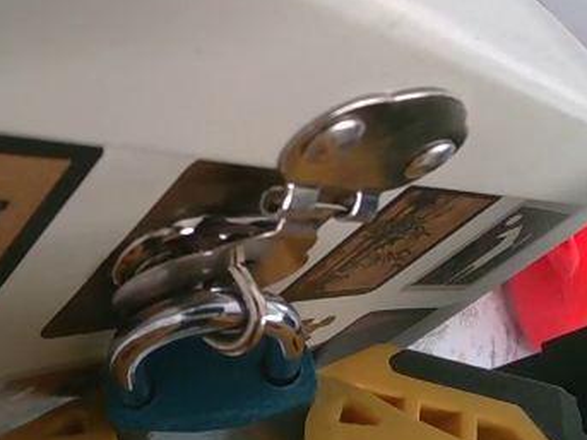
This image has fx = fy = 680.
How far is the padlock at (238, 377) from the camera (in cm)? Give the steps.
True size ≈ 2.4 cm
Edges: (108, 416), (310, 356)
Size in pixels = √((310 − 108)² + (416 − 356)²) = 211 px
Depth = focal length × true size / size in pixels = 680 × 2.4 / 211 = 7.7 cm
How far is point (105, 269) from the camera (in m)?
0.07
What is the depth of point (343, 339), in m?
0.12
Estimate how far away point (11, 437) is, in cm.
7.8
